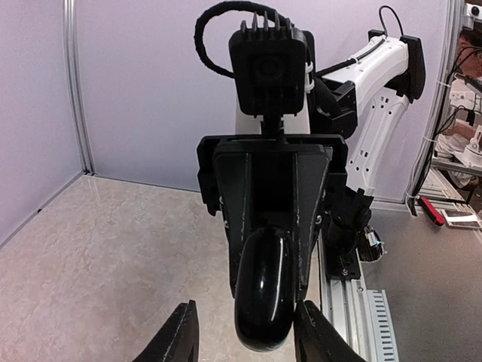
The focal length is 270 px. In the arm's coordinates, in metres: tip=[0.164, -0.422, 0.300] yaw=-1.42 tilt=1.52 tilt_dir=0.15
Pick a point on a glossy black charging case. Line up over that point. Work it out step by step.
Glossy black charging case: pixel (263, 290)
Going straight down, the gripper lands at: (244, 313)
Gap right in the picture ≈ 0.006 m
Gap up in the picture ≈ 0.000 m
Picture right, in the arm's axes = (cos(yaw), sin(yaw)) = (cos(-1.42), sin(-1.42)) = (0.150, -0.989)
Picture up, in the arm's axes = (-sin(yaw), cos(yaw)) = (0.989, 0.150)
Move = gap right × picture right + gap up × picture up = 0.006 × (0.150, -0.989) + 0.000 × (0.989, 0.150) = (0.001, -0.006) m
Target = tip + move = (0.164, -0.422) + (0.001, -0.006) = (0.165, -0.428) m
Distance to move = √(0.001² + (-0.006)²) = 0.006 m
Lined up before moving (within 0.02 m)? 0.006 < 0.02, so yes
